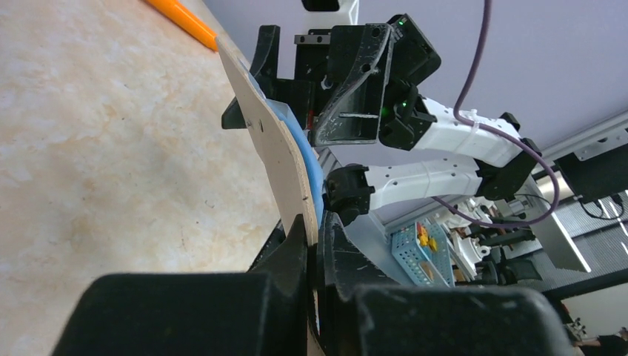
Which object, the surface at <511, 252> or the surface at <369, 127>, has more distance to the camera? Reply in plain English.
I think the surface at <511, 252>.

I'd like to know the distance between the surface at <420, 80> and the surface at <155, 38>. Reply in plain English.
44 cm

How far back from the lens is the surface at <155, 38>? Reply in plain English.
54 cm.

